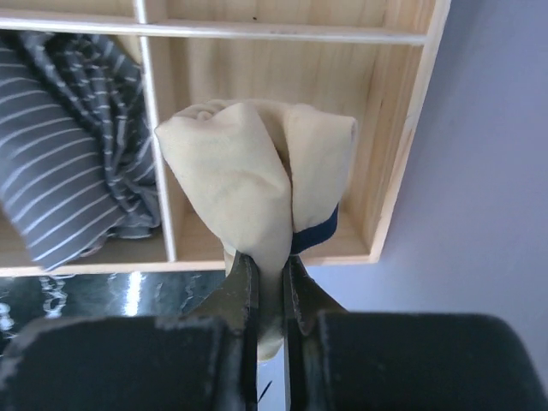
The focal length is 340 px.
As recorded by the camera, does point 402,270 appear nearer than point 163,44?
No

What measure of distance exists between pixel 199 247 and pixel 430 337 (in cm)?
16.1

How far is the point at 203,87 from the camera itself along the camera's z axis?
174 mm

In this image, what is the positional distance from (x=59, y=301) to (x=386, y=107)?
25.7 centimetres

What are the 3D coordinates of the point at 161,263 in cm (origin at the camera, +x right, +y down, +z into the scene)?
(-6.0, 2.8, 17.3)

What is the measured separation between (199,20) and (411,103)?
0.105 m

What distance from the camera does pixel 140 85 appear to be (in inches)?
6.42

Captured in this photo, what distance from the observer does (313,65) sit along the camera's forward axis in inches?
6.86

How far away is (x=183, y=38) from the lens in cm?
16.1

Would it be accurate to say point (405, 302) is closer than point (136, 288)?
Yes

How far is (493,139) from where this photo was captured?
134 millimetres

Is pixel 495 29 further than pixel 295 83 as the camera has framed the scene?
No

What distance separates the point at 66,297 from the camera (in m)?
0.243

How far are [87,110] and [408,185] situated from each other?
0.161m

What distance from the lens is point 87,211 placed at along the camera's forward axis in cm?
14.0

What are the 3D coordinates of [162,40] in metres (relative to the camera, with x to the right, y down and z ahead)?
(-0.049, -0.072, 0.141)

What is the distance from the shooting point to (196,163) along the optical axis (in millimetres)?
105

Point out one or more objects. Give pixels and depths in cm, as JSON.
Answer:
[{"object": "wooden box", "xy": [411, 128], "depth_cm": 15.1}, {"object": "underwear", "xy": [258, 183], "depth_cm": 10.5}]
